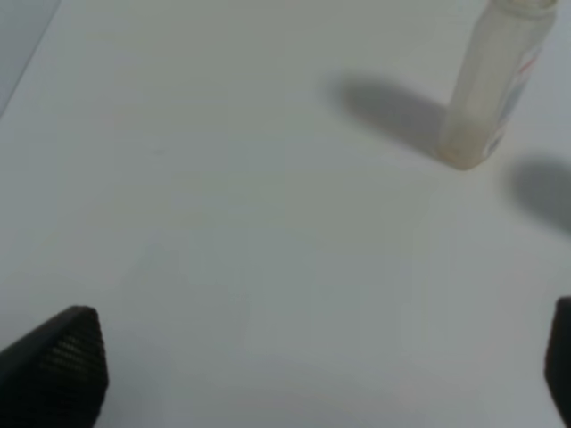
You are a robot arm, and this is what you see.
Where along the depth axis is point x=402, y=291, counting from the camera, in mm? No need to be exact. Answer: About 394 millimeters.
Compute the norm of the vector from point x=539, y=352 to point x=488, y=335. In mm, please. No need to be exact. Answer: About 34 millimeters.
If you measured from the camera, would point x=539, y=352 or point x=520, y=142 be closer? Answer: Point x=539, y=352.
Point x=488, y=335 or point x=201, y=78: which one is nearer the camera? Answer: Point x=488, y=335.
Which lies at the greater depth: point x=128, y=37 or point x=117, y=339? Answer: Point x=128, y=37.
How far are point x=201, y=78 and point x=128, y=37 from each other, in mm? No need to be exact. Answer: About 99 millimeters.
